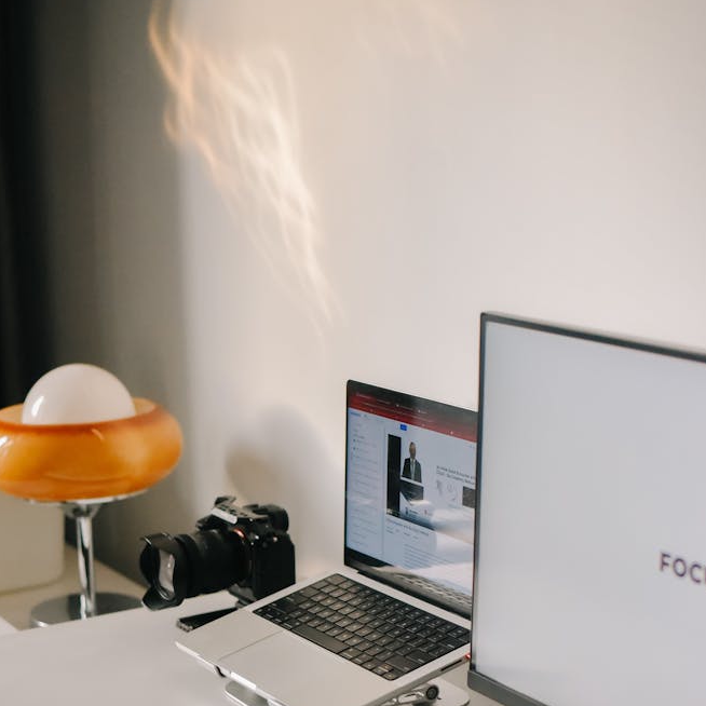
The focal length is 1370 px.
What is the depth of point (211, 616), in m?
1.607
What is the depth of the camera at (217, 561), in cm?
163.7
